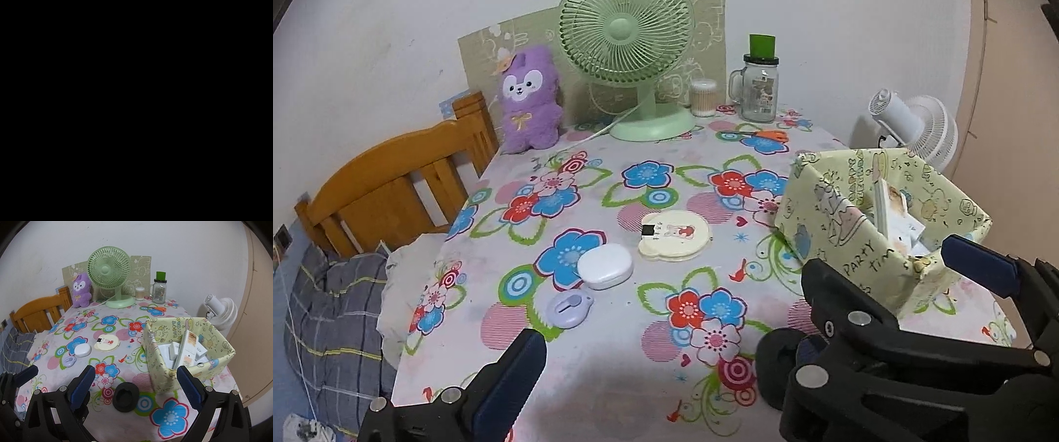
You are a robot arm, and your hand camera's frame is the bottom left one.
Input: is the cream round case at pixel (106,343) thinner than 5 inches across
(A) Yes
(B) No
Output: A
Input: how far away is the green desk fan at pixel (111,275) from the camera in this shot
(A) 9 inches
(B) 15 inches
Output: B
